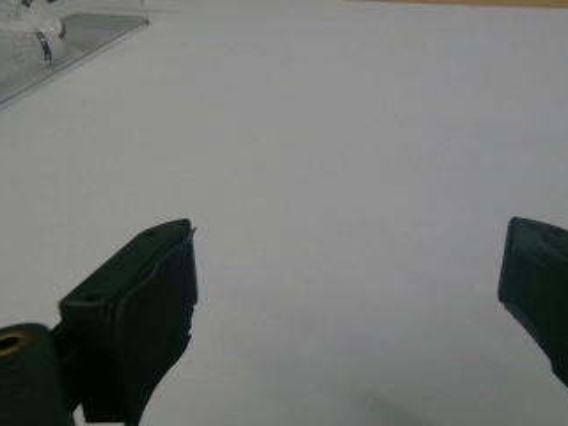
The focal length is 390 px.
Please tell me whether the surface at (567, 25) or the surface at (380, 244) is farther from the camera. Answer in JSON.
Answer: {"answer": "surface at (567, 25)"}
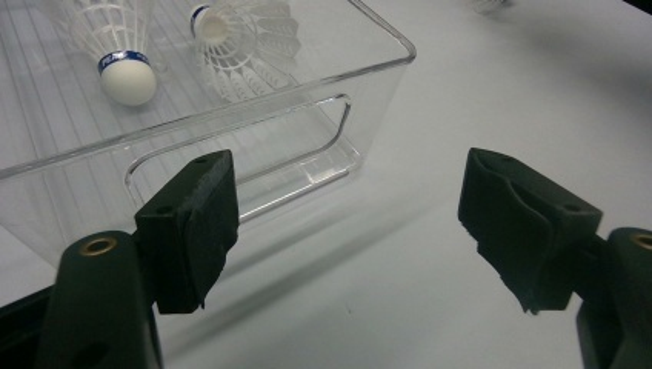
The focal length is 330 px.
Please tell me whether the surface at (397, 229) or the surface at (214, 34) is farther from the camera. Answer in JSON.
Answer: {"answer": "surface at (214, 34)"}
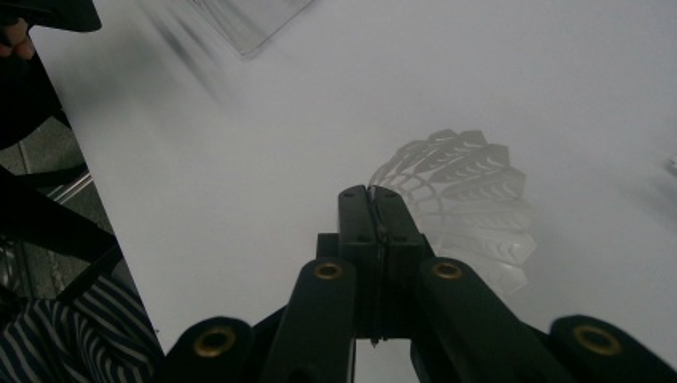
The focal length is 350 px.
Please tell me whether the surface at (292, 219) or the surface at (118, 34) is farther from the camera. Answer in JSON.
Answer: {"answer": "surface at (118, 34)"}
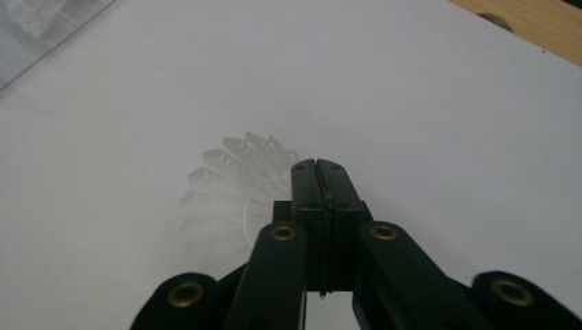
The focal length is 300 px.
Please tell me whether the surface at (430, 167) or the surface at (400, 261) is farther from the camera. Answer in JSON.
Answer: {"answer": "surface at (430, 167)"}
